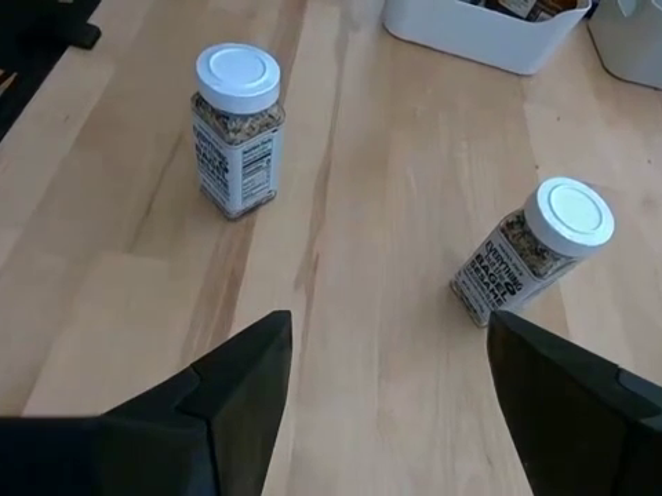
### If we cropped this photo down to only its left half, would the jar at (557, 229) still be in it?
No.

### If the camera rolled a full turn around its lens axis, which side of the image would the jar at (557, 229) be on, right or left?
Right.

